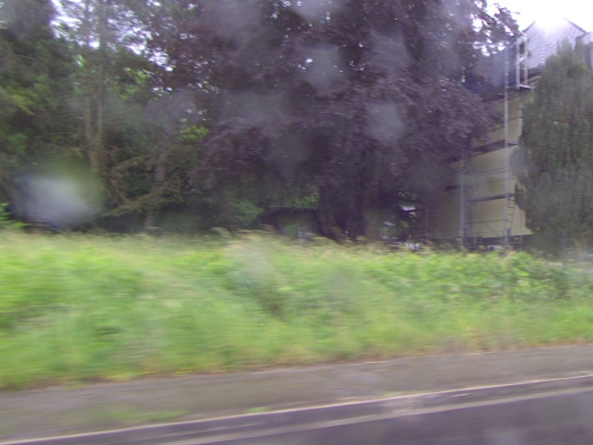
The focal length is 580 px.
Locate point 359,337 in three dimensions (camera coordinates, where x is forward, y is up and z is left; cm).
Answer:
(778, -149, -85)

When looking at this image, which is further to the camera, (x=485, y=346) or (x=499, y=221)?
(x=499, y=221)

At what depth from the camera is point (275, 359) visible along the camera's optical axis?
7.21m

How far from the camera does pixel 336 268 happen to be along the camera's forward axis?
1008cm

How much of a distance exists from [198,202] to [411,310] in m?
39.5

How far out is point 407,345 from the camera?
7.83m

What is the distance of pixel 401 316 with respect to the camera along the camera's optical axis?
8278 mm

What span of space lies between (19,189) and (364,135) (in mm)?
26844

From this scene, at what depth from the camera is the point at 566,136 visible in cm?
1882

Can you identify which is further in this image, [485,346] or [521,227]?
[521,227]

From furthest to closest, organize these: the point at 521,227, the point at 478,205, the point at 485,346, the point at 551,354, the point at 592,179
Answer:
the point at 478,205, the point at 521,227, the point at 592,179, the point at 485,346, the point at 551,354

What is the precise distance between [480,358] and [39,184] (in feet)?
111

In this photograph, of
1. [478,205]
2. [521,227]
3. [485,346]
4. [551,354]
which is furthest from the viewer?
[478,205]

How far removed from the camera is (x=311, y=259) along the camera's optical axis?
11081 millimetres

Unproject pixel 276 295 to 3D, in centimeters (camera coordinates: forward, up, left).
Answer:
(934, -111, 29)

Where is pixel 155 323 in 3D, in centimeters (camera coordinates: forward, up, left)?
(753, -120, 170)

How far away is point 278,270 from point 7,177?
96.6ft

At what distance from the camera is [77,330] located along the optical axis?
714cm

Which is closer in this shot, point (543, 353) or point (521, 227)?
point (543, 353)

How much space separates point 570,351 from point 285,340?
3.97 meters

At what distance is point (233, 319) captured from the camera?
759 cm

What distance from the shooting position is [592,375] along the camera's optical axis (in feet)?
21.3

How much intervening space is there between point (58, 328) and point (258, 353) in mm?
2222
